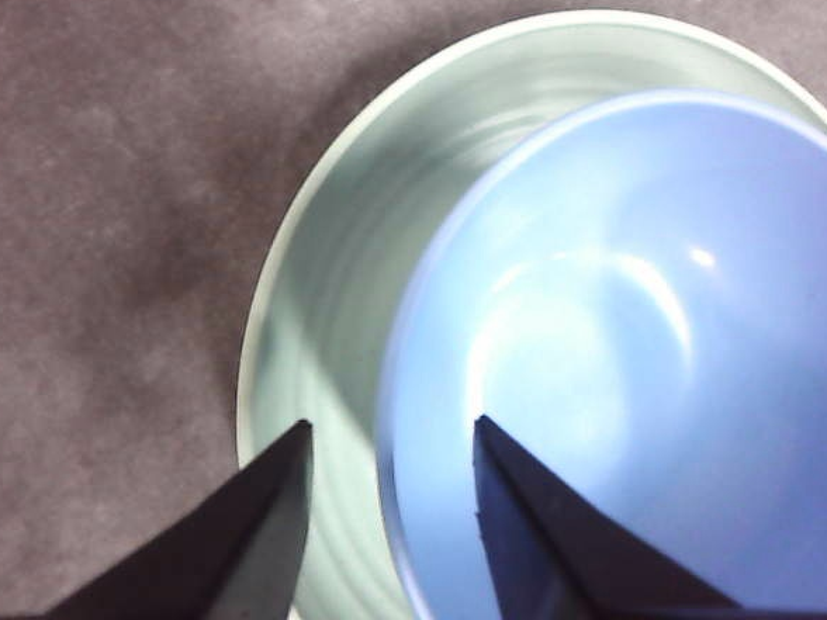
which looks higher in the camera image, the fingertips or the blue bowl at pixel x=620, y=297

the blue bowl at pixel x=620, y=297

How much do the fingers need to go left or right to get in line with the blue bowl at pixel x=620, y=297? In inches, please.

2.5 in right

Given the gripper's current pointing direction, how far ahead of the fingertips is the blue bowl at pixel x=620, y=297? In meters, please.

0.066 m

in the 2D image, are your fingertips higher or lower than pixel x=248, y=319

lower

